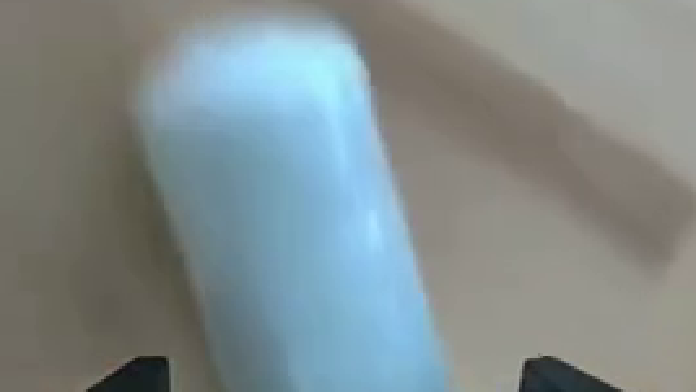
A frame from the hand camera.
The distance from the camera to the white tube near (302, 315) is 110 mm.
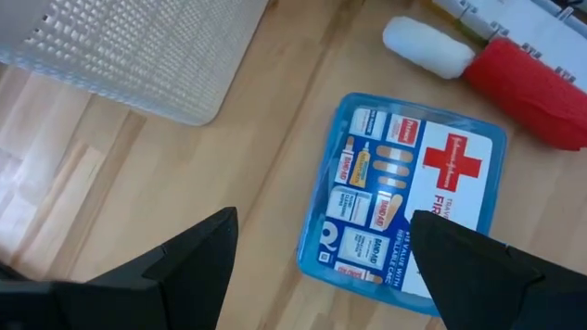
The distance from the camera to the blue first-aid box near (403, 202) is 231 mm.
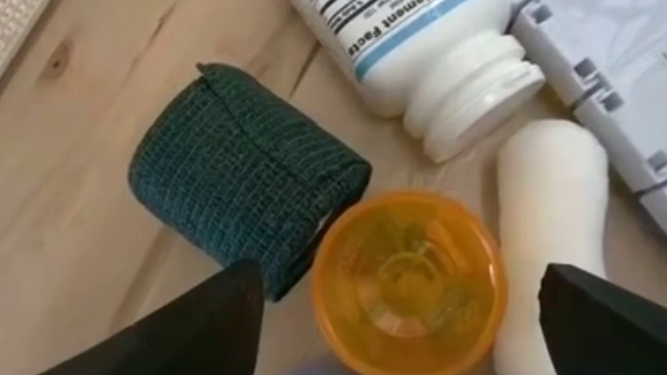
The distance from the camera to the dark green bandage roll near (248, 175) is 138 mm.
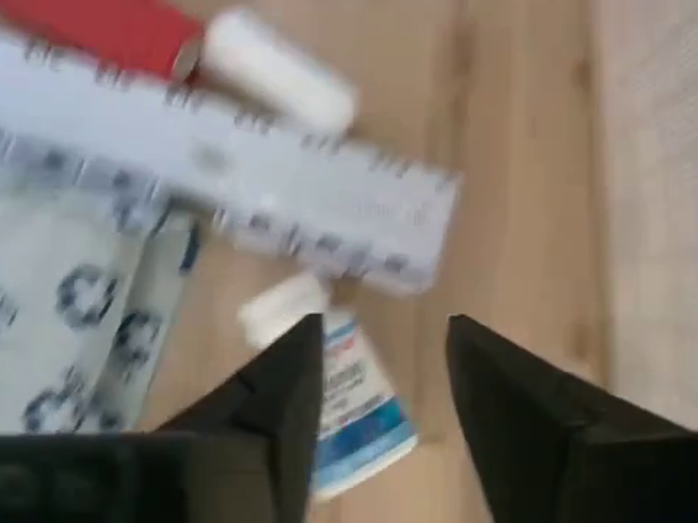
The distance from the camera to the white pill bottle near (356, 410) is 183 mm.
